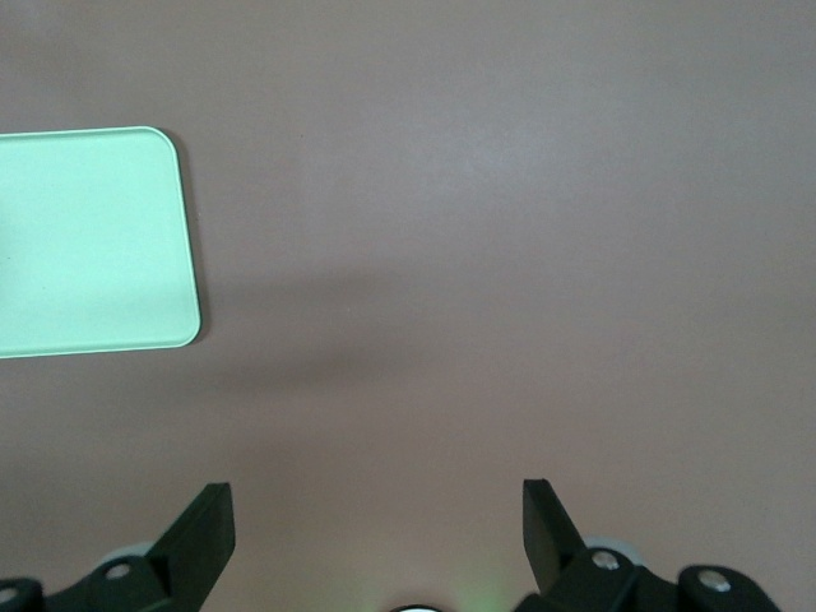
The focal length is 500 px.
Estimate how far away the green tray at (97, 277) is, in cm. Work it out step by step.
True span ≈ 26.8 cm
Edge pixels: (87, 131), (101, 351)
Span in the image = √((101 − 87)² + (351 − 131)²) = 220 px
Depth = focal length × true span / span in the image = 500 × 26.8 / 220 = 60.9 cm
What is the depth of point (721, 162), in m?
0.59
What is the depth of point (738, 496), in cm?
68.7
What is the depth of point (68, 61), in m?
0.56
